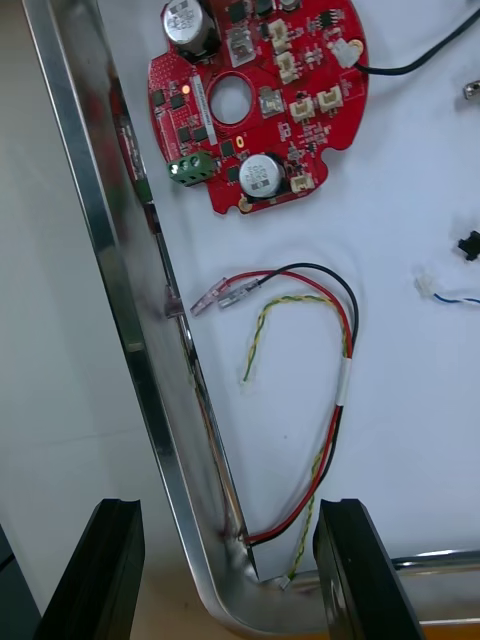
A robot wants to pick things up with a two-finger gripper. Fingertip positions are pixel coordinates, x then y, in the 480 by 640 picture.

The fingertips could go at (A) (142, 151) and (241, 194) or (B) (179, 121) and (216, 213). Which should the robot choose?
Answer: B

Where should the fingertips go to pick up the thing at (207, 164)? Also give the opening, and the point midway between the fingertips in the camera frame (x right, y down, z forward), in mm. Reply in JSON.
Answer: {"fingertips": [[182, 133], [207, 206]], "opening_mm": 32, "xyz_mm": [-16, -64, 169]}

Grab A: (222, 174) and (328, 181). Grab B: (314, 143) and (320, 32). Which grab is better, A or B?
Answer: A

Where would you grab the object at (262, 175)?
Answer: [[276, 224], [277, 126]]

